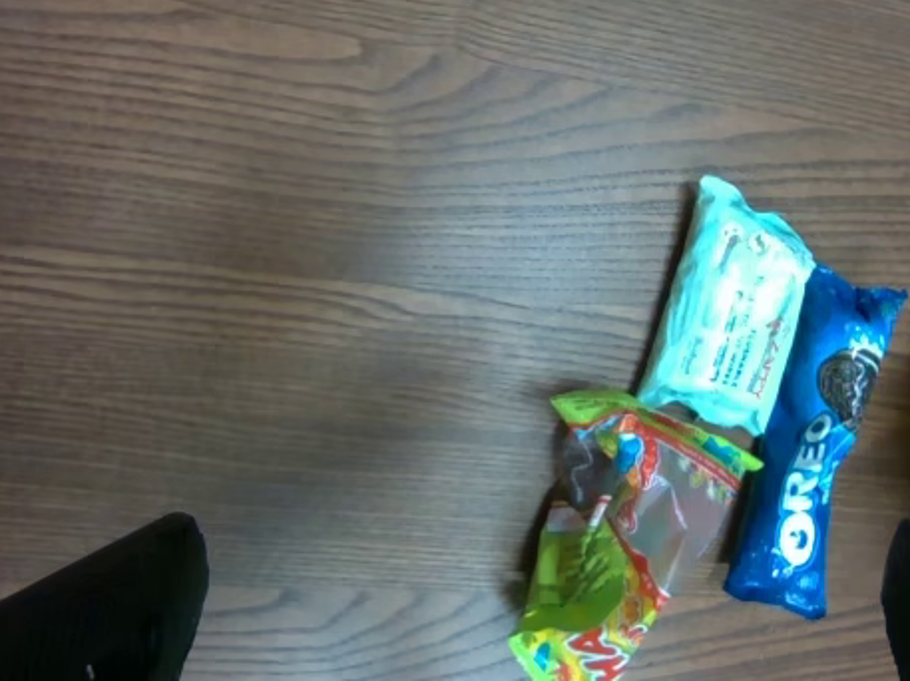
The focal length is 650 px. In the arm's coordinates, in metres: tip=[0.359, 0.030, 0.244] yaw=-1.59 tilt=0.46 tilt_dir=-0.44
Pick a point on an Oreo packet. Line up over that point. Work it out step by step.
Oreo packet: at (849, 313)
Where the gripper would land: (437, 369)
Gap right in the picture ≈ 0.214 m
Gap up in the picture ≈ 0.033 m
Picture right, in the arm's axes = (cos(yaw), sin(yaw)) = (cos(-1.59), sin(-1.59)) = (-0.019, -1.000)
Picture up, in the arm's axes = (-sin(yaw), cos(yaw)) = (1.000, -0.019)
Move = gap right × picture right + gap up × picture up = 0.214 × (-0.019, -1.000) + 0.033 × (1.000, -0.019) = (0.029, -0.215) m
New position = tip + move = (0.359, 0.030) + (0.029, -0.215) = (0.388, -0.185) m
Distance to move = √(0.029² + (-0.215)²) = 0.217 m
Lined up before moving (within 0.02 m)? 0.217 ≥ 0.02, so no
